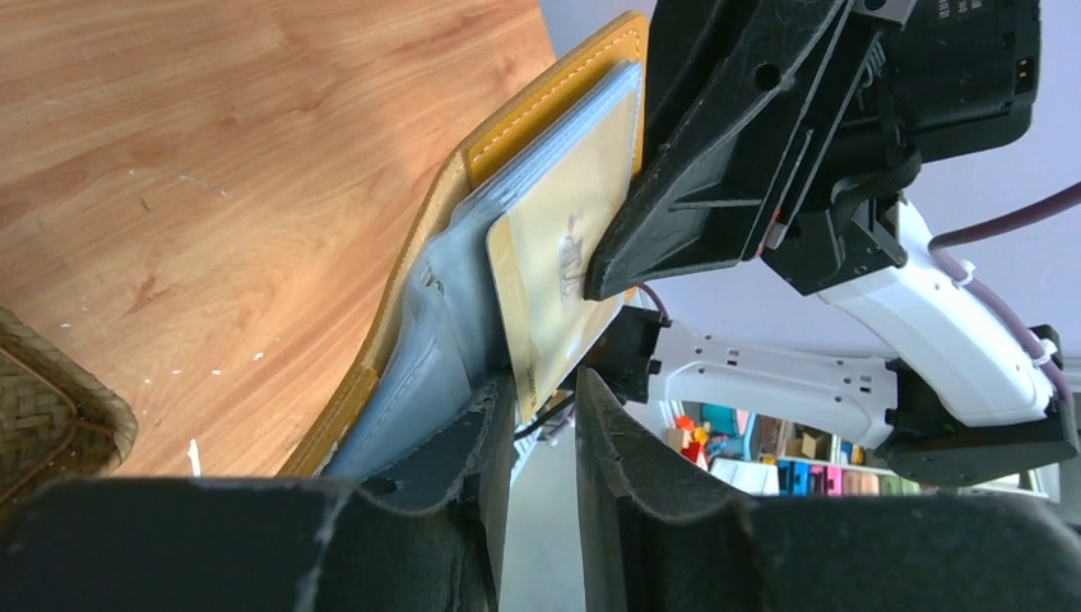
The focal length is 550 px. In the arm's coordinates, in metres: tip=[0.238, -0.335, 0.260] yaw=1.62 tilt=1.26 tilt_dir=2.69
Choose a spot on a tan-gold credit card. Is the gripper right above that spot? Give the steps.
Tan-gold credit card: at (546, 235)
Going straight down, the gripper lands at: (533, 375)
Error right in the image ≈ -0.030 m, after correcting for the viewing angle (in raw pixels, the point is right of the landing spot)
Error up in the image ≈ 0.030 m
Image right, in the arm's axes = (cos(yaw), sin(yaw)) = (cos(1.62), sin(1.62)) = (-0.049, 0.999)
Image up, in the arm's axes = (-sin(yaw), cos(yaw)) = (-0.999, -0.049)
Move = error right * image right + error up * image up = -0.030 * (-0.049, 0.999) + 0.030 * (-0.999, -0.049) = (-0.029, -0.031) m
New position = tip + move = (0.238, -0.335) + (-0.029, -0.031) = (0.209, -0.366) m
Length of the move = sqrt((-0.029)^2 + (-0.031)^2) = 0.042 m
Lined up (within 0.02 m)? 0.042 >= 0.02, so no
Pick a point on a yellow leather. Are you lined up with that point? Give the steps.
Yellow leather: at (613, 45)
Going straight down, the gripper lands at: (533, 375)
Error right in the image ≈ -0.028 m, after correcting for the viewing angle (in raw pixels, the point is right of the landing spot)
Error up in the image ≈ 0.069 m
Image right, in the arm's axes = (cos(yaw), sin(yaw)) = (cos(1.62), sin(1.62)) = (-0.049, 0.999)
Image up, in the arm's axes = (-sin(yaw), cos(yaw)) = (-0.999, -0.049)
Move = error right * image right + error up * image up = -0.028 * (-0.049, 0.999) + 0.069 * (-0.999, -0.049) = (-0.068, -0.031) m
New position = tip + move = (0.238, -0.335) + (-0.068, -0.031) = (0.170, -0.366) m
Length of the move = sqrt((-0.068)^2 + (-0.031)^2) = 0.075 m
Lined up (within 0.02 m)? 0.075 >= 0.02, so no
